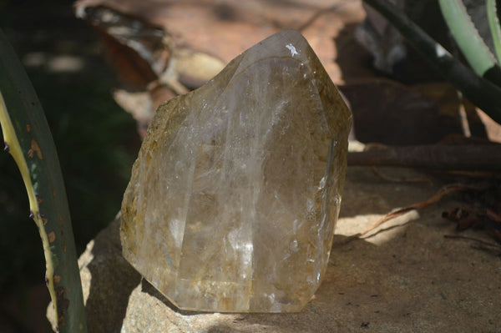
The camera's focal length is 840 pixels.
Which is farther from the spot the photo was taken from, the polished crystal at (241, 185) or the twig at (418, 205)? The twig is further away.
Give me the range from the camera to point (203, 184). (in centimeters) Maybe 37.5 centimeters.
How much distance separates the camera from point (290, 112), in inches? The depth is 14.8 inches.
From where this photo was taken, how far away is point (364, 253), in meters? I'd estimate 0.436 meters.
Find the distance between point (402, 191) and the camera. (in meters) The depth is 0.499 meters.
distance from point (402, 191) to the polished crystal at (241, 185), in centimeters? Close to 15.5 centimeters.
